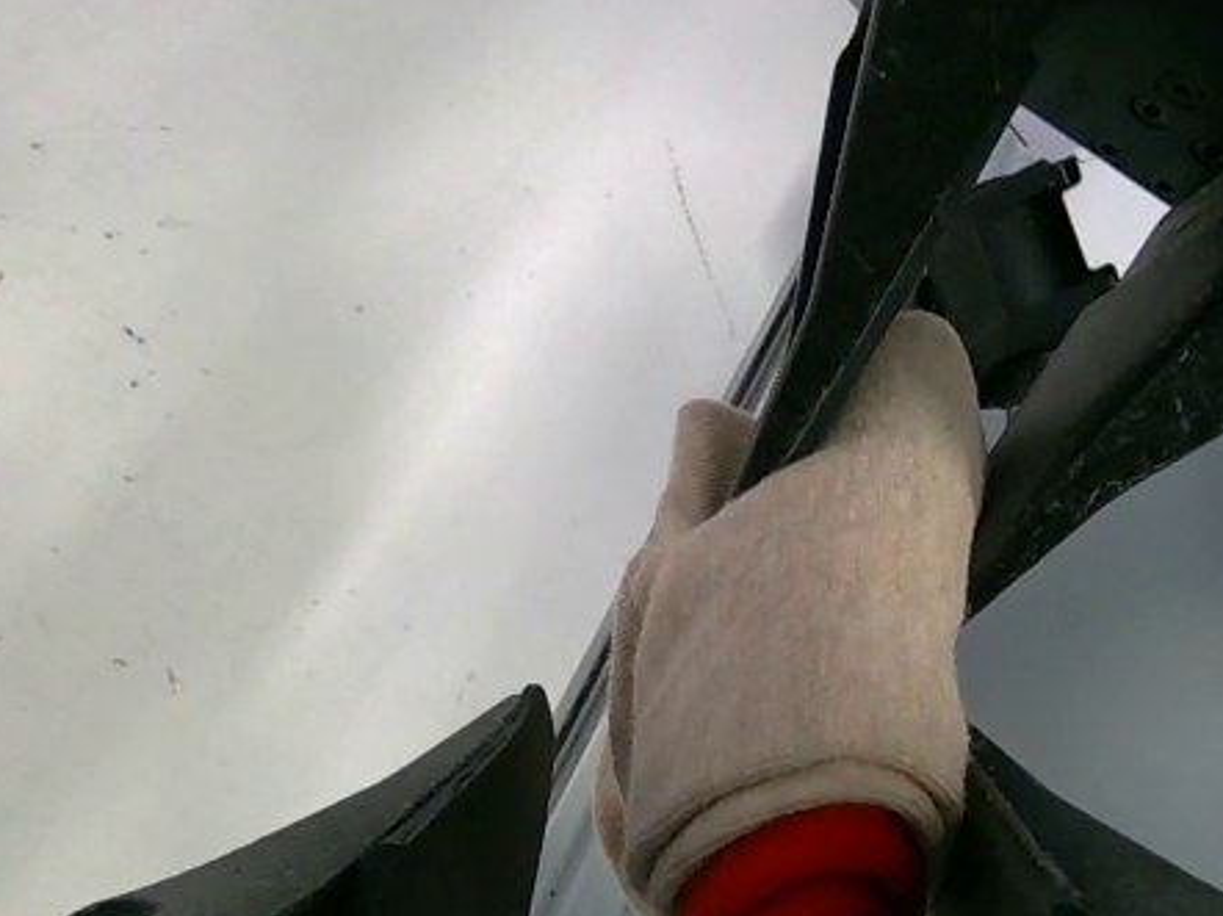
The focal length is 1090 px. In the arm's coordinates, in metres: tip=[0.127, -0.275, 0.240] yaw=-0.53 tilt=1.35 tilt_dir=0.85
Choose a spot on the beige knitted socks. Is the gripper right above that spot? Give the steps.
Beige knitted socks: pixel (795, 651)
Going straight down, the gripper lands at: (733, 725)
Error right in the image ≈ -0.020 m, ignoring height (the point only appears right of the landing spot because of the viewpoint)
Error up in the image ≈ -0.004 m
Image right, in the arm's axes = (cos(yaw), sin(yaw)) = (cos(-0.53), sin(-0.53)) = (0.863, -0.506)
Image up, in the arm's axes = (-sin(yaw), cos(yaw)) = (0.506, 0.863)
Move = error right × image right + error up × image up = -0.020 × (0.863, -0.506) + (-0.004) × (0.506, 0.863) = (-0.019, 0.007) m
Target = tip + move = (0.127, -0.275) + (-0.019, 0.007) = (0.108, -0.268) m
Distance to move = √((-0.019)² + 0.007²) = 0.02025 m
Lined up (within 0.02 m)? 0.02025 ≥ 0.02, so no
